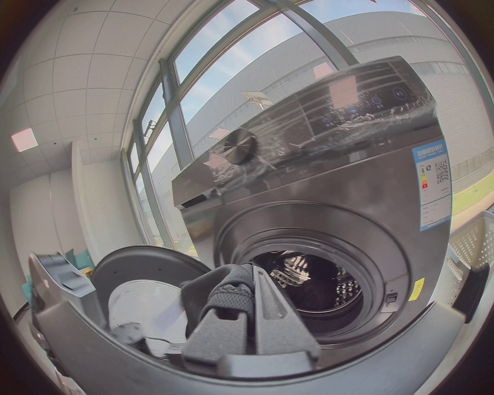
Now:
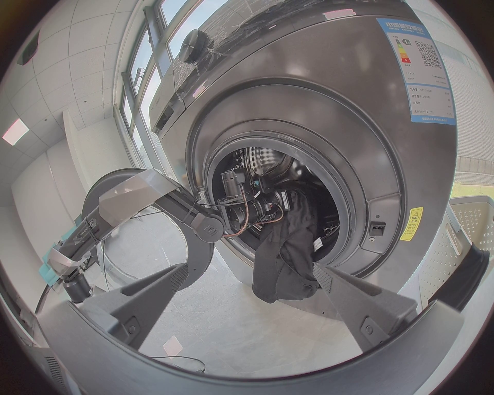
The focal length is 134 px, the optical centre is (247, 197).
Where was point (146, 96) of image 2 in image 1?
[154, 148]
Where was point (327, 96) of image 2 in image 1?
[363, 219]
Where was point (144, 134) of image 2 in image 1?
[148, 185]
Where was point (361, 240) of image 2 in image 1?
[379, 307]
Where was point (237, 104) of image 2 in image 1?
[283, 214]
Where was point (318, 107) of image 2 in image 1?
[354, 226]
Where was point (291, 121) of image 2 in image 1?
[331, 234]
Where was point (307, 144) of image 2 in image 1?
[342, 250]
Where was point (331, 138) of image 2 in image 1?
[361, 246]
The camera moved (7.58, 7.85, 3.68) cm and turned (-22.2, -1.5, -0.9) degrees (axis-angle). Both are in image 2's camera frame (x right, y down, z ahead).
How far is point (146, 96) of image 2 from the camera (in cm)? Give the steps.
Match in image 1: (154, 148)
Lens distortion: too large to triangulate
Depth by eye ~ 143.0 cm
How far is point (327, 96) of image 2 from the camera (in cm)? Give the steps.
Match in image 1: (363, 219)
Lens distortion: too large to triangulate
Depth by eye ~ 10.2 cm
